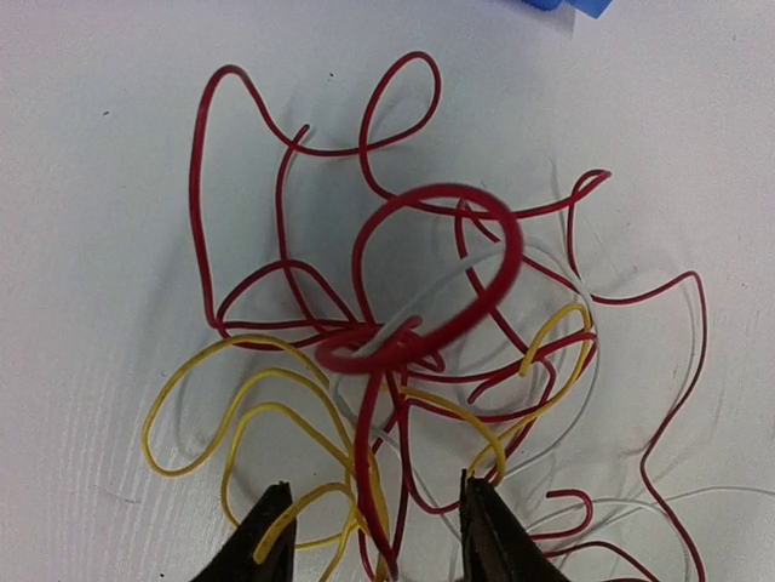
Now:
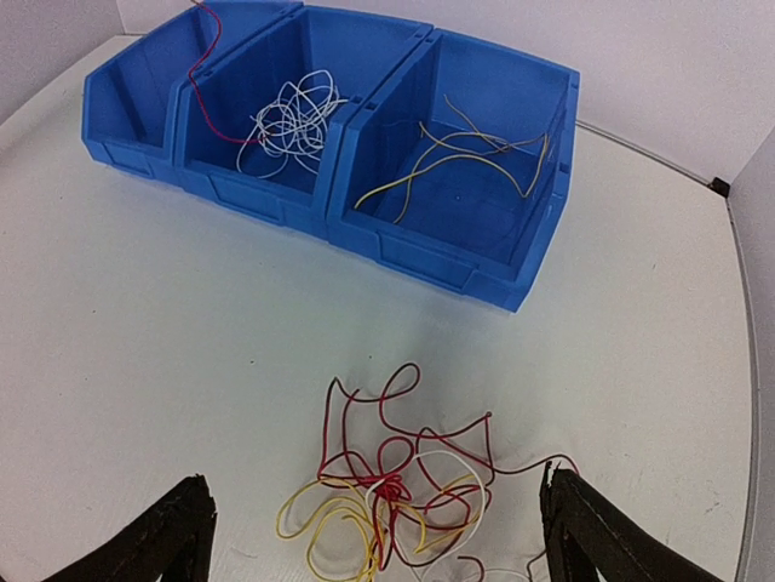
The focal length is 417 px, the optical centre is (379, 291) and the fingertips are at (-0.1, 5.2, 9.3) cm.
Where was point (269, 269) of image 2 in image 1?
out of view
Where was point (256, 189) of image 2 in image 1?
out of view
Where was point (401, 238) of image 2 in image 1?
out of view
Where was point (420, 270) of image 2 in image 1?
out of view
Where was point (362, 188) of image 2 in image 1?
out of view
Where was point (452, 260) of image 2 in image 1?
out of view
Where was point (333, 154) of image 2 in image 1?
out of view
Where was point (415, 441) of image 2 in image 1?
[445, 229]
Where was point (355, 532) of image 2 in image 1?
[315, 445]
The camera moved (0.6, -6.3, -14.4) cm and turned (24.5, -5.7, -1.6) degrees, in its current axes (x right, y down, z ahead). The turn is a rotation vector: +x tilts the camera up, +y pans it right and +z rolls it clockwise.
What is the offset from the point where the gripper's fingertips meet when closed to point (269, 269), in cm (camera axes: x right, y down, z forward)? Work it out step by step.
Match in image 1: out of view, so can't triangulate
Depth ≈ 33.4 cm
Right of the camera ≈ -9.0 cm
Down from the camera ≈ -1.8 cm
Offset = (right, down, depth) - fingertips = (-9.0, -1.8, 33.4) - (-0.1, 5.2, 9.3) = (-8.9, -7.0, 24.1) cm
Between the fingers? no
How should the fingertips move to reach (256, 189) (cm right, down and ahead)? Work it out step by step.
Match in image 1: out of view, so can't triangulate
Depth ≈ 30.9 cm
Right of the camera ≈ -9.6 cm
Down from the camera ≈ -7.9 cm
Offset = (right, down, depth) - fingertips = (-9.6, -7.9, 30.9) - (-0.1, 5.2, 9.3) = (-9.5, -13.1, 21.6) cm
Between the fingers? no
